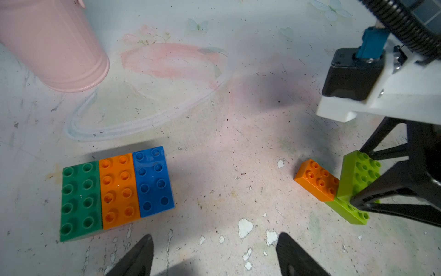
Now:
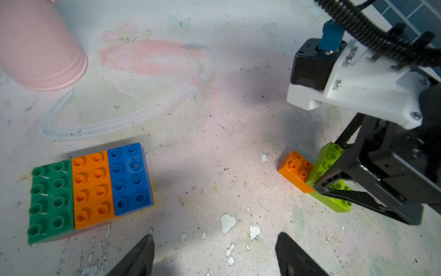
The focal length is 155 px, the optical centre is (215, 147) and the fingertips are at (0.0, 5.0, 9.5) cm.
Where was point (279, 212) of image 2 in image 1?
[296, 218]
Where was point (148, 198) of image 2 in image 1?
[172, 202]
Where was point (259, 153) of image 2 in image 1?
[275, 158]
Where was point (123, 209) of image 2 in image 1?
[148, 211]
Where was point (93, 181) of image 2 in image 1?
[120, 183]
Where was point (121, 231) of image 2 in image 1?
[142, 232]
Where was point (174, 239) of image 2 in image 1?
[193, 241]
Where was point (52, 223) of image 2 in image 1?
[83, 223]
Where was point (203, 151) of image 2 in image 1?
[221, 155]
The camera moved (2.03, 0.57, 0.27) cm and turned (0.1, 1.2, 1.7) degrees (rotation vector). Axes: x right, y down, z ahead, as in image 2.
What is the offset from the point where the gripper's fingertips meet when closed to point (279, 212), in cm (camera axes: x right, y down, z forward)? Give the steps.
Same point in image 1: (296, 218)
Lens distortion: small
With the camera's turn undone = (296, 218) rotated by (-0.1, -1.2, -1.7) degrees = (294, 215)
Parallax in x = 294 − 279 = 15 px
Pixels from centre = 294 − 215 = 79 px
Depth = (focal length × move right − pixels from centre × move ahead) / parallax = (155 × 2.03 − 79 × 0.27) / 15 = (314.65 − 21.33) / 15 = 293.32 / 15 = 19.6 cm
Right of the camera ≈ 8.1 cm
Down from the camera ≈ 7.7 cm
From the fingertips = (right, down, depth) − fingertips = (8.1, 7.7, 19.6) − (0.0, 5.0, 9.5) = (8.1, 2.7, 10.1) cm
Between the fingers? no
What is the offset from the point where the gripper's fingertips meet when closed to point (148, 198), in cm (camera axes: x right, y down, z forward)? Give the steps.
Same point in image 1: (172, 202)
Lens distortion: small
With the camera's turn undone = (172, 202) rotated by (-0.1, -1.2, -1.7) degrees = (170, 204)
Parallax in x = 170 − 148 = 22 px
Pixels from centre = 170 − 215 = -45 px
Depth = (focal length × move right − pixels from centre × move ahead) / parallax = (155 × 2.03 − (-45) × 0.27) / 22 = (314.65 − (-12.15)) / 22 = 326.8 / 22 = 14.9 cm
Right of the camera ≈ -6.4 cm
Down from the camera ≈ 4.6 cm
From the fingertips = (right, down, depth) − fingertips = (-6.4, 4.6, 14.9) − (0.0, 5.0, 9.5) = (-6.4, -0.4, 5.4) cm
Between the fingers? no
